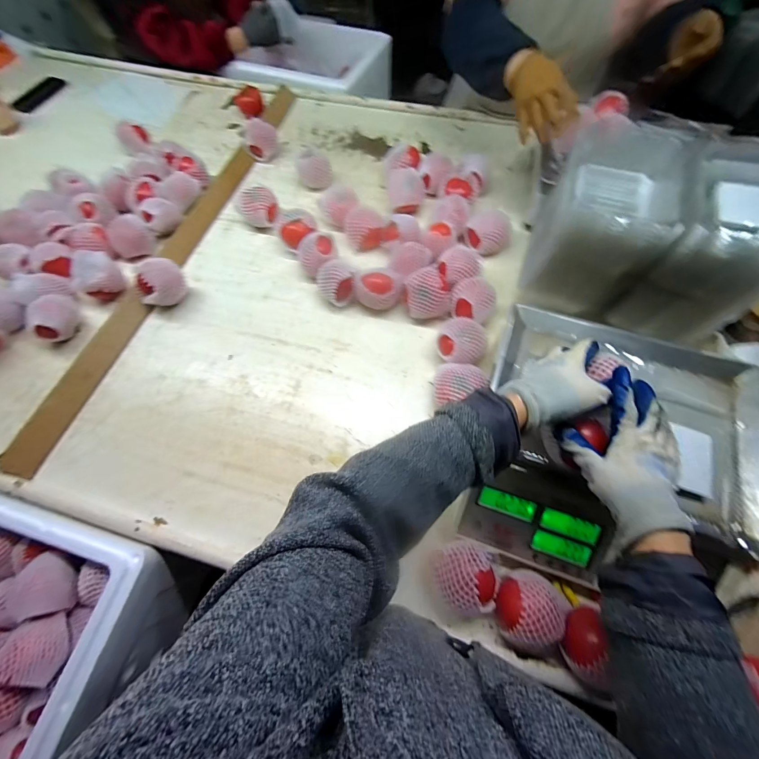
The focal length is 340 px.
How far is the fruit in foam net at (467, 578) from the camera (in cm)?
46.8
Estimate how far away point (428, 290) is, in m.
0.620
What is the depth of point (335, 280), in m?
0.659
